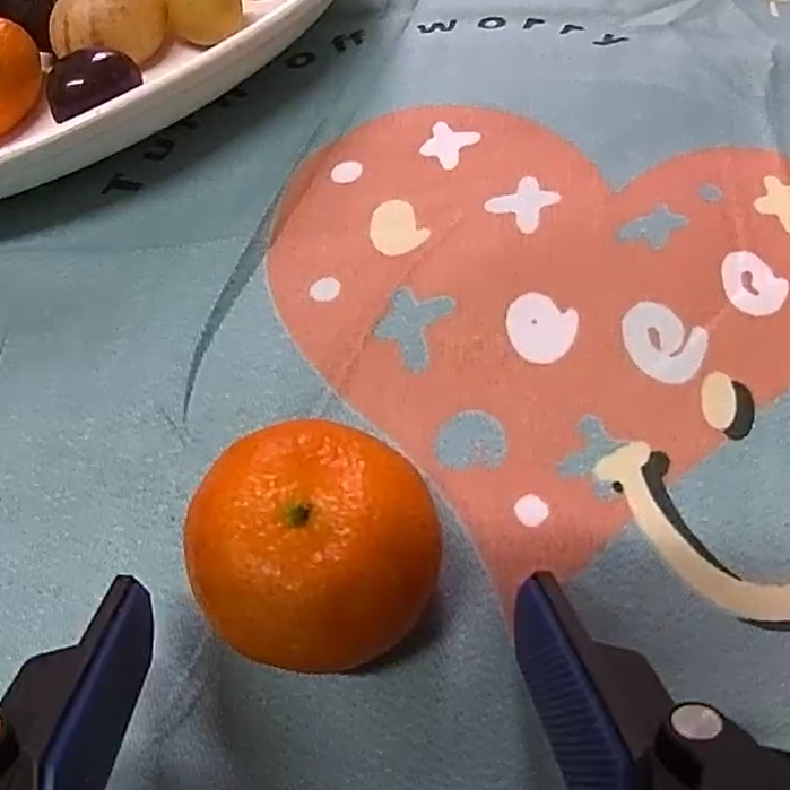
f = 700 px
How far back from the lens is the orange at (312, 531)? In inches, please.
4.1 in
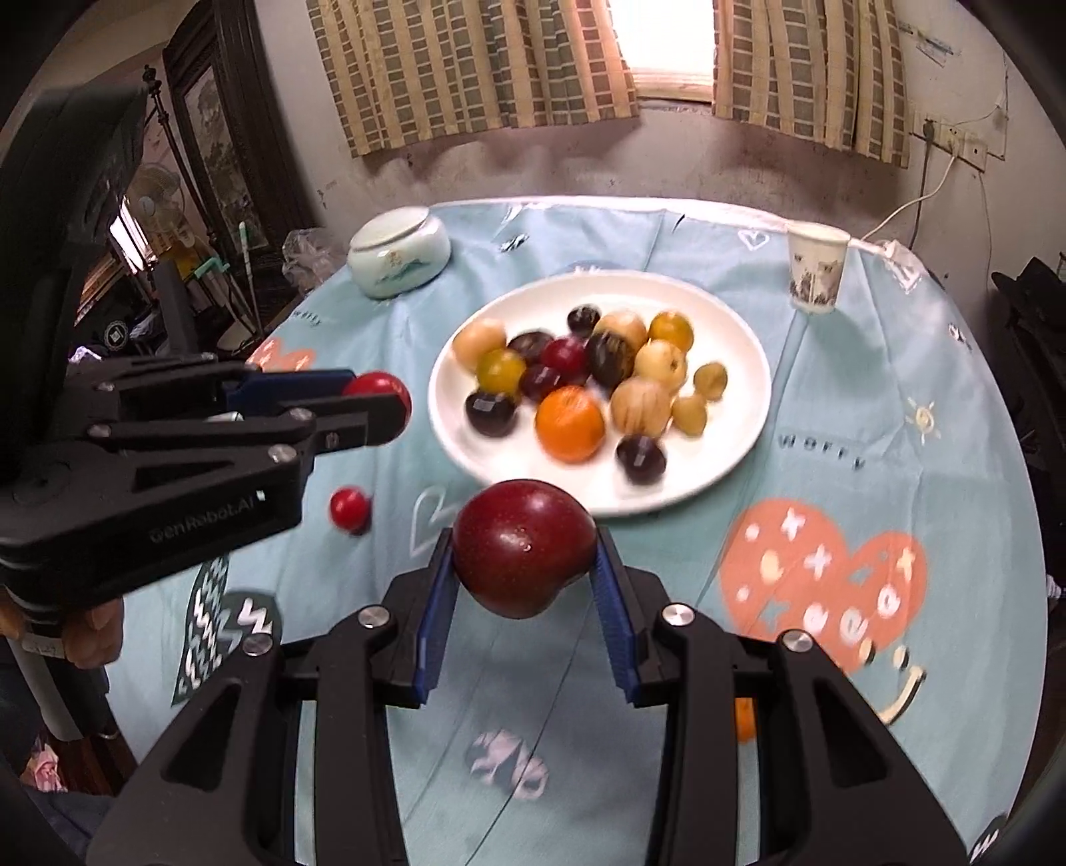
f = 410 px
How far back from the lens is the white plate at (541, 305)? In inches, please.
14.6 in
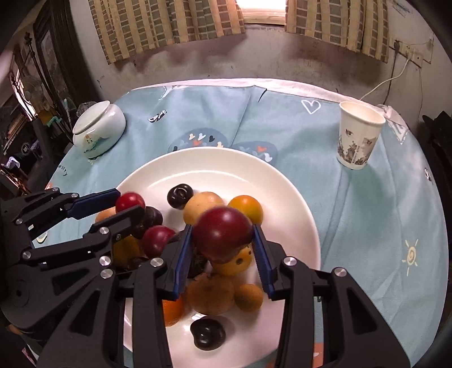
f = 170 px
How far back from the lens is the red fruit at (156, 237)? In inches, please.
5.8 in
